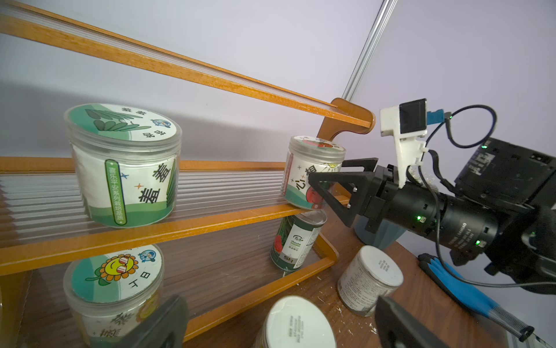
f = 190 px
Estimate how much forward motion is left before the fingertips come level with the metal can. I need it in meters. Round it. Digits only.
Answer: 0.21
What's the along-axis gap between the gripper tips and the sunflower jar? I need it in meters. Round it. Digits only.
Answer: 0.07
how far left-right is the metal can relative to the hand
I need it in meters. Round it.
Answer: 0.03 right
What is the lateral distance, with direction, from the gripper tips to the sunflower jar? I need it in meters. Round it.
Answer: 0.16 left
